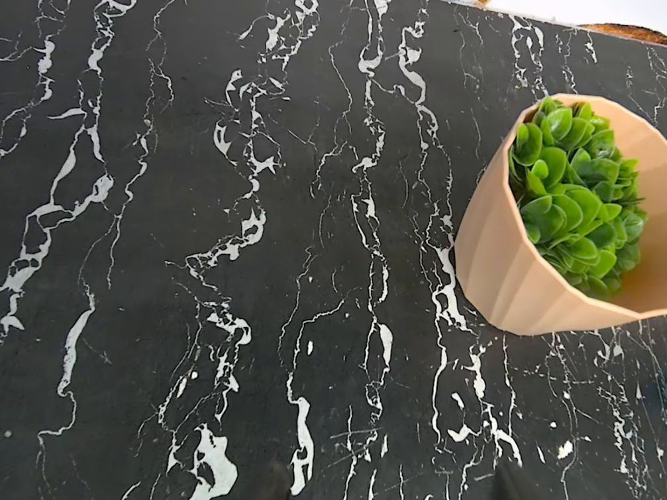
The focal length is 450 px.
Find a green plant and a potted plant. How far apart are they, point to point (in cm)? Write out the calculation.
Green plant: pixel (573, 183), depth ≈ 24.4 cm
Potted plant: pixel (587, 235), depth ≈ 25.3 cm
Difference in the image plane ≈ 2.9 cm
Depth difference = 25.3 - 24.4 = 0.9 cm
Total distance = √(difference in the image plane² + depth difference²) = √(2.9² + 0.9²) = 3.0 cm
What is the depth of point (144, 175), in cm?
31.7
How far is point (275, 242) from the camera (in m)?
0.321
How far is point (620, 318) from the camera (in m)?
0.232
